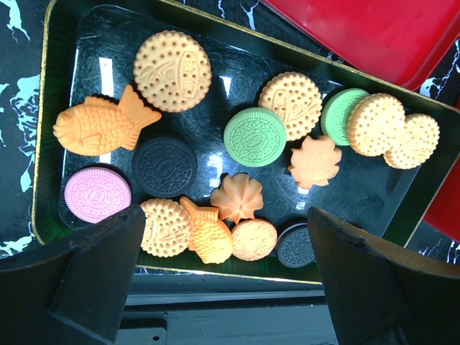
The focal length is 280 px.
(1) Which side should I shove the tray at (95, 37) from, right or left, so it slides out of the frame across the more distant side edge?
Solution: left
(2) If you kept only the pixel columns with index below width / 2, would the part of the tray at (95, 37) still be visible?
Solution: yes
